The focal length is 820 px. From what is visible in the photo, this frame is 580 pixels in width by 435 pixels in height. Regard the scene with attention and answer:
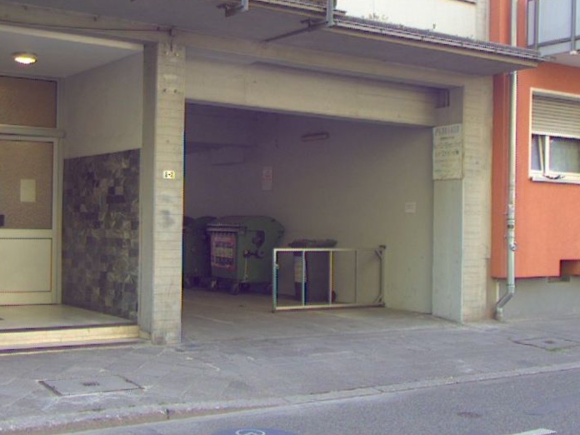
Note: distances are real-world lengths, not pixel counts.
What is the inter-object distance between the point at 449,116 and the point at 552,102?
2.50 metres

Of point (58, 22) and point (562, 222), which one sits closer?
point (58, 22)

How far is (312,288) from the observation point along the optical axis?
14.6 m

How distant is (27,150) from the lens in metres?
10.9

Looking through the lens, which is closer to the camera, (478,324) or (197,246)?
(478,324)

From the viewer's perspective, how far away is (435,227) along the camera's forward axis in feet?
42.8

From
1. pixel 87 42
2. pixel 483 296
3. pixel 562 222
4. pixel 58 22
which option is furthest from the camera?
pixel 562 222

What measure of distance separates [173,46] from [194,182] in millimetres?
9023

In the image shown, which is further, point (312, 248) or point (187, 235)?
point (187, 235)

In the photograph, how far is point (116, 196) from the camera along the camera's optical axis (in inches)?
391

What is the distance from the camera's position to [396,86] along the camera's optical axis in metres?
12.7

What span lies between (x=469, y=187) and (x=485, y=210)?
49 cm

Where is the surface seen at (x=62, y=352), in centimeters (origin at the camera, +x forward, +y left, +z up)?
(822, 235, -134)

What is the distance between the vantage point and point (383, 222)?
14.0m

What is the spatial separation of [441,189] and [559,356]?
3.41 meters

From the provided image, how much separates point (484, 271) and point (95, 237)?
5873mm

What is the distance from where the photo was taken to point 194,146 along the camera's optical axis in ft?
60.2

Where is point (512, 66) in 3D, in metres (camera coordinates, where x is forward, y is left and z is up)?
(13.21, -3.30, 2.22)

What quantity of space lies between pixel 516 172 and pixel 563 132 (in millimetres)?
2253

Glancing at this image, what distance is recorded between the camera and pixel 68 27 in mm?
8733

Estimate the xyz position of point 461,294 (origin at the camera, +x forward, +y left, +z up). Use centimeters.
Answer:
(1278, -247, -110)

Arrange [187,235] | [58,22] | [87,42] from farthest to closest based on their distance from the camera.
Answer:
[187,235] → [87,42] → [58,22]

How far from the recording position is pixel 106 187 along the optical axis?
33.2 feet
